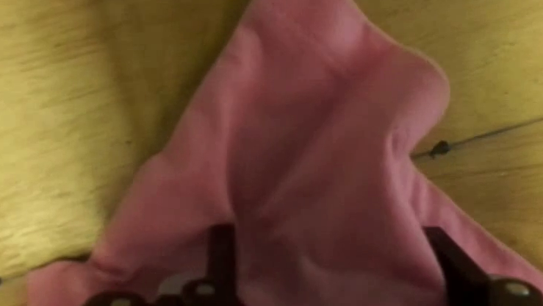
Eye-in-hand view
If I'm looking through this camera, how far away is the spot at pixel [53, 105]?
[A] 31.5 cm
[B] 64.7 cm
[C] 7.5 cm
[D] 15.3 cm
Answer: [D]
If I'm looking through this camera, how far away is the spot at pixel [167, 132]?
[A] 16.0 cm
[B] 33.9 cm
[C] 71.6 cm
Answer: [A]
If I'm looking through this camera, how far away is the spot at pixel [202, 185]?
[A] 3.3 cm
[B] 1.5 cm
[C] 7.1 cm
[D] 15.5 cm
Answer: [D]
